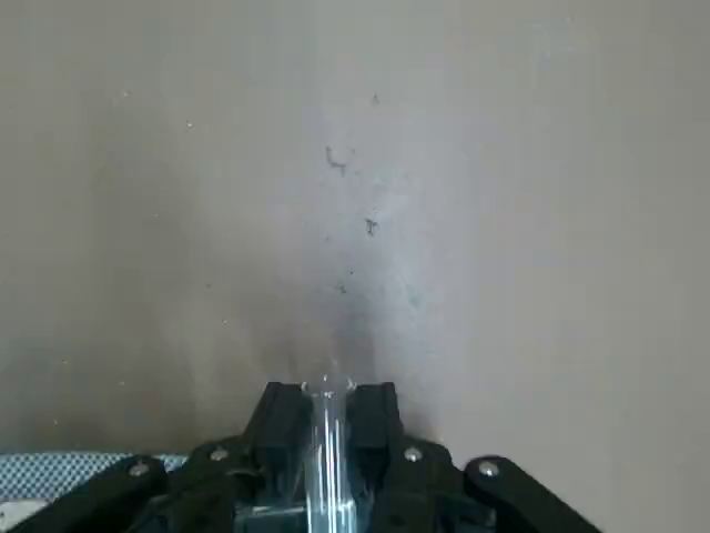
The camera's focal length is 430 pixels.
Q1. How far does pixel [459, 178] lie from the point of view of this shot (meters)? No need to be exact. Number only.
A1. 0.20

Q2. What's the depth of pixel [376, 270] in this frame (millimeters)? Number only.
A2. 197

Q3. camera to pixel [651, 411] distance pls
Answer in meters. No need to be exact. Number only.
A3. 0.20

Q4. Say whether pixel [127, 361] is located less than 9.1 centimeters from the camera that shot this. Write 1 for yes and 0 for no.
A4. 0

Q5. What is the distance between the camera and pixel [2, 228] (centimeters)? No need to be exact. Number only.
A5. 19

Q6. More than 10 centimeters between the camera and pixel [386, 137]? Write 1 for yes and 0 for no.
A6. 1

